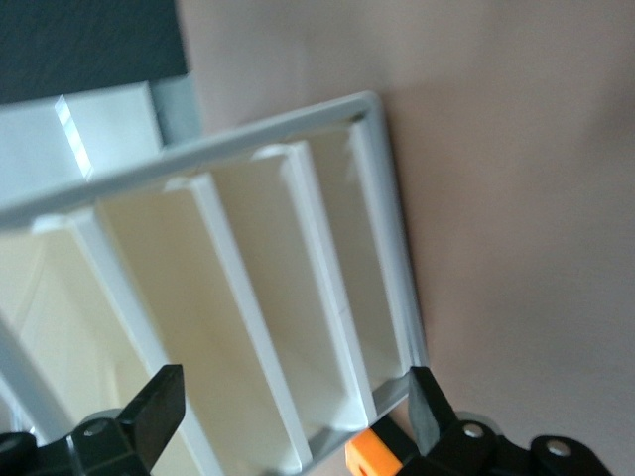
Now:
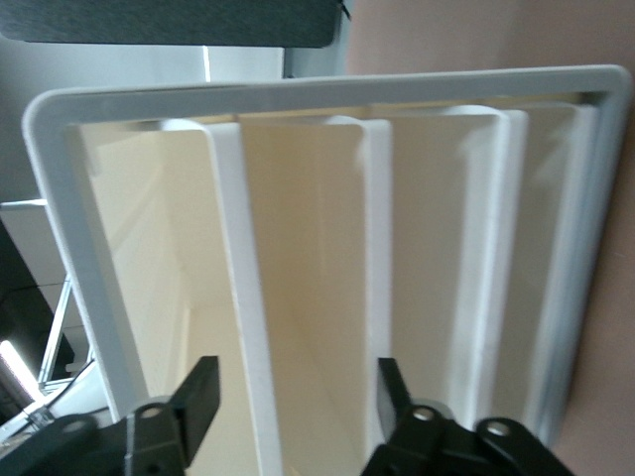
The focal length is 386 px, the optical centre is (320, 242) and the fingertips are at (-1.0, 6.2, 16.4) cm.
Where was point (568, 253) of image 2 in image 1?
[383, 224]
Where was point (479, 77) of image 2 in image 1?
[264, 129]
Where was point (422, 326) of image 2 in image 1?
[303, 311]
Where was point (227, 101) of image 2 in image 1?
[76, 196]
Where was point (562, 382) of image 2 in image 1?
[414, 318]
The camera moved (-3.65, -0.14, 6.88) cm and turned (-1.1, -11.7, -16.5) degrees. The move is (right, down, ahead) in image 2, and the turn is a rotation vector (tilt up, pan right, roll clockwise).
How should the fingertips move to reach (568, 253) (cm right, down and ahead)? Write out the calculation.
Same point in image 1: (383, 224)
Lens distortion: small
With the camera's turn undone = (383, 224) rotated by (1.1, 11.7, 16.5) degrees = (471, 247)
Shift in x = 471 - 568 = -97 px
Pixels from centre = 471 - 320 = 151 px
Depth = (focal length · move right - pixels from centre · move ahead) / shift = (386 · (-3.65) - 151 · 6.88) / (-97) = (-1408.9 - 1038.88) / (-97) = -2447.78 / (-97) = 25.2 cm
Right of the camera = (x - centre x) · depth / focal length = (568 - 320) · 25.2 / 386 = 16.2 cm
Down from the camera = (y - centre y) · depth / focal length = (253 - 242) · 25.2 / 386 = 0.7 cm
From the fingertips = (right, down, depth) - fingertips = (16.2, 0.7, 25.2) - (-1.0, 6.2, 16.4) = (17.2, -5.5, 8.8) cm
Between the fingers? no
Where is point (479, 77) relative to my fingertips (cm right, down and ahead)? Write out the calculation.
Same point in image 1: (264, 129)
Lens distortion: small
With the camera's turn undone = (264, 129) rotated by (1.1, 11.7, 16.5) degrees = (378, 121)
Shift in x = 378 - 479 = -101 px
Pixels from centre = 378 - 320 = 58 px
Depth = (focal length · move right - pixels from centre · move ahead) / shift = (386 · (-3.65) - 58 · 6.88) / (-101) = (-1408.9 - 399.04) / (-101) = -1807.94 / (-101) = 17.9 cm
Right of the camera = (x - centre x) · depth / focal length = (479 - 320) · 17.9 / 386 = 7.4 cm
Down from the camera = (y - centre y) · depth / focal length = (77 - 242) · 17.9 / 386 = -7.7 cm
From the fingertips = (right, down, depth) - fingertips = (7.4, -7.7, 17.9) - (-1.0, 6.2, 16.4) = (8.4, -13.9, 1.5) cm
Between the fingers? no
